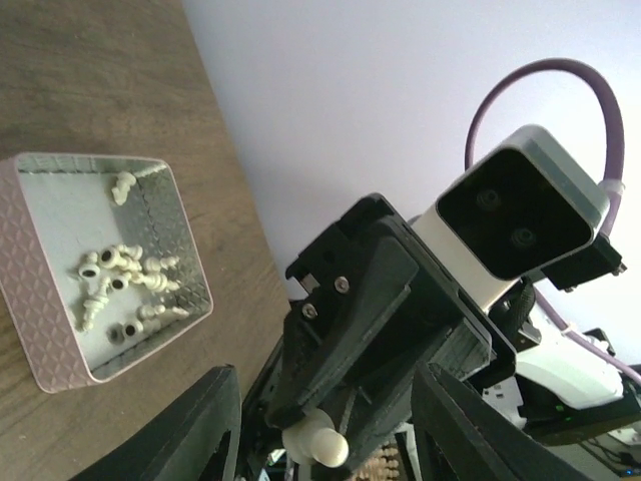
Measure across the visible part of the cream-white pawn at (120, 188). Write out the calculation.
Physical size ≈ 3.2 cm
Endpoints: (115, 201), (129, 172)
Size in the image = √((129 - 115)² + (201 - 172)²) = 32 px
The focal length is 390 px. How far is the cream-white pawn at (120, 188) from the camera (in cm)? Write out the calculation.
Distance = focal length · physical size / size in the image = 390 · 3.2 / 32 = 39.0 cm
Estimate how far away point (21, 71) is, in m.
0.333
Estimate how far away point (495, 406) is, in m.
0.445
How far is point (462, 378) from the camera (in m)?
0.142
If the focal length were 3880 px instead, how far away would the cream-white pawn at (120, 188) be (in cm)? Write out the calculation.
Distance = focal length · physical size / size in the image = 3880 · 3.2 / 32 = 388.0 cm
